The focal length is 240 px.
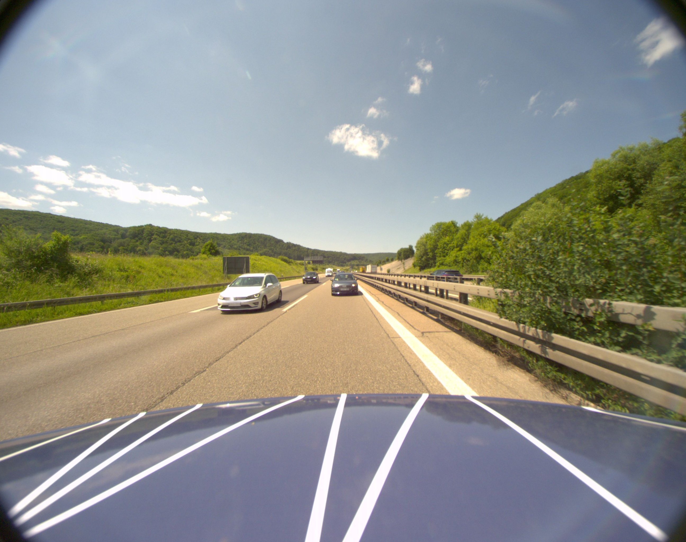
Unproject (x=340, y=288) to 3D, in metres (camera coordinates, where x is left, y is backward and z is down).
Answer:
(0.25, -14.51, 0.89)

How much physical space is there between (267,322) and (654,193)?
32.5m

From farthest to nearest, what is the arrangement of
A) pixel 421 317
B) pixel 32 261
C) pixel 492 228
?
pixel 492 228, pixel 32 261, pixel 421 317

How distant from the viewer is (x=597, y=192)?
1130 inches

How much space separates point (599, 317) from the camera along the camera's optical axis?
7.97 feet

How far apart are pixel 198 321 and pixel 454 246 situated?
56.4 metres

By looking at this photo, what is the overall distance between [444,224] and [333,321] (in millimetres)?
60537

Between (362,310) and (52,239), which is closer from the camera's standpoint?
(362,310)

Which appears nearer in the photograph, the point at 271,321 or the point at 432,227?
the point at 271,321

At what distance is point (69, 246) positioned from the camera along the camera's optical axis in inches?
585

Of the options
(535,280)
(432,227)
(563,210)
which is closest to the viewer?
(535,280)

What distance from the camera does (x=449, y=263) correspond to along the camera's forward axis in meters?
52.2

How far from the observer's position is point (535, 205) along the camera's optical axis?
29.5 m

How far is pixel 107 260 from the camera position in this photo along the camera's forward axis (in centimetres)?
1897

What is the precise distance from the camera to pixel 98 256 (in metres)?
18.4

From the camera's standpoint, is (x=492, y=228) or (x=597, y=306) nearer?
(x=597, y=306)

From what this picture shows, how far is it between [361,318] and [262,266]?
48733mm

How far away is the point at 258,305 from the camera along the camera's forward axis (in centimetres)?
951

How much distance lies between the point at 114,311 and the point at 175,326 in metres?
6.92

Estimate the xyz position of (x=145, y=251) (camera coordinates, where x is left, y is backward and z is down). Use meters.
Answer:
(21.86, -26.51, -2.49)

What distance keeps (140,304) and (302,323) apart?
11.4 meters

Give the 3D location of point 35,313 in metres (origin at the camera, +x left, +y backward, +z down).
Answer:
(11.88, -9.28, 1.54)

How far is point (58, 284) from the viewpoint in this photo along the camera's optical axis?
13373 millimetres
